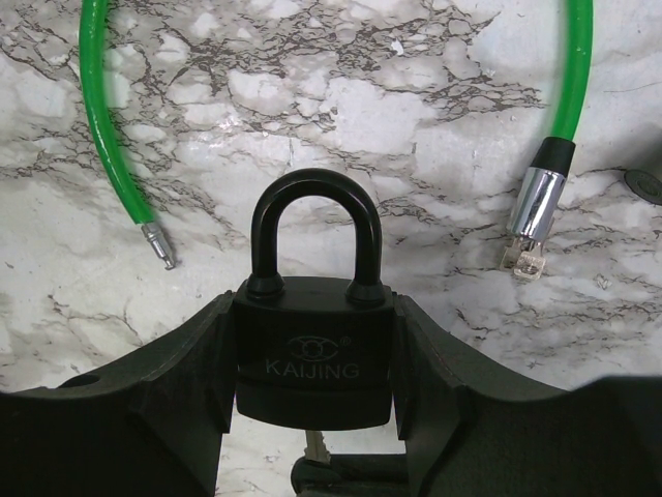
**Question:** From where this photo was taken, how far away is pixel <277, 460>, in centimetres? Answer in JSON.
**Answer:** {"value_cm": 29.7}

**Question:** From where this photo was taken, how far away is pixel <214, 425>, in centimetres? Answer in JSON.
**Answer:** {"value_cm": 10.8}

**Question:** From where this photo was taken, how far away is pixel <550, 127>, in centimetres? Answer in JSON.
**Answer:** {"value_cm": 23.7}

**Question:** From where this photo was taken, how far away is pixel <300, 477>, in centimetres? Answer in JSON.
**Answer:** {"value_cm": 16.8}

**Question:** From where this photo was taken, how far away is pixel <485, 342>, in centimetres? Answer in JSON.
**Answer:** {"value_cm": 26.8}

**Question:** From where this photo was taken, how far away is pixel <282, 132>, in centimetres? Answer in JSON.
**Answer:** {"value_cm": 24.5}

